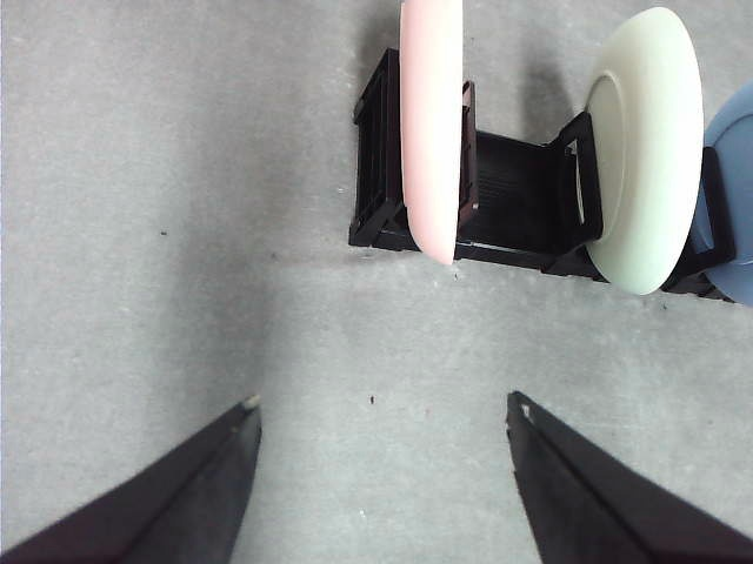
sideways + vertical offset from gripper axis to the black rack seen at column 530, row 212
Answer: 125 millimetres right, then 34 millimetres down
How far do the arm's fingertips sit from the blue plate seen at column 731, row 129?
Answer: approx. 448 millimetres
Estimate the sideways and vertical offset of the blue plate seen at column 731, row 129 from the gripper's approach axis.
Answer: 280 millimetres right, then 35 millimetres up
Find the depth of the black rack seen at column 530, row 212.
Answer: approx. 464 millimetres
